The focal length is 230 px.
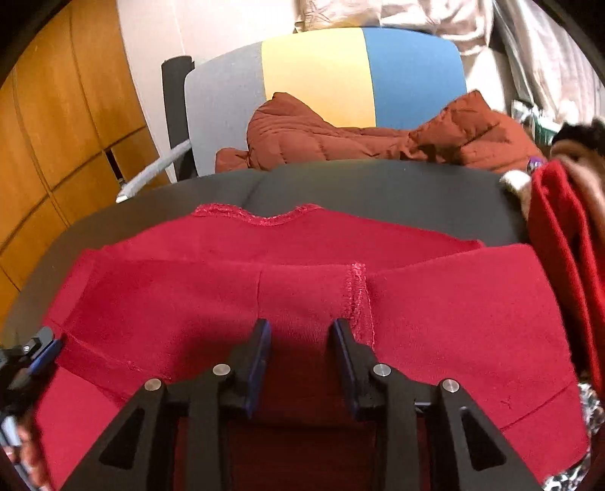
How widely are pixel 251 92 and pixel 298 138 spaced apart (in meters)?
0.43

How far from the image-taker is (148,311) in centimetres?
13.9

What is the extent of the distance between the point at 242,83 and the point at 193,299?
885 mm

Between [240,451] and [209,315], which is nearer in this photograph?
[240,451]

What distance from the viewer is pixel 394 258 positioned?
15.1 cm

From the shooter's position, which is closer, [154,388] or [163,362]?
[154,388]

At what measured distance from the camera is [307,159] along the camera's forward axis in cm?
45.7

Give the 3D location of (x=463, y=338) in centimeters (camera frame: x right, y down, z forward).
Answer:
(8.5, 3.9, 9.7)

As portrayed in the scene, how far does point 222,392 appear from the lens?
0.07m

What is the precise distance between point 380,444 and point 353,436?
46 mm

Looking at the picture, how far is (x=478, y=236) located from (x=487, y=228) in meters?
0.02

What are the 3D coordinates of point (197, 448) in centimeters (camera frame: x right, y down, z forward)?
(-2.8, 4.9, 4.3)

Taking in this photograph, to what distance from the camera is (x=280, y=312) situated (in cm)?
12.1

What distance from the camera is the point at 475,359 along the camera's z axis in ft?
0.29

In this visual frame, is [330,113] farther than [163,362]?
Yes

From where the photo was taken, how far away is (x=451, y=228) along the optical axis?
7.52 inches

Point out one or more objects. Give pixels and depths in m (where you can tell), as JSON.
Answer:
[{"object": "dark round table", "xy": [378, 189], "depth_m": 0.254}, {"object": "rust-brown quilted jacket", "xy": [340, 136]}, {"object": "crimson red garment", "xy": [453, 302], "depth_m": 0.108}]

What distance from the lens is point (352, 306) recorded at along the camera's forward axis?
11.6 cm
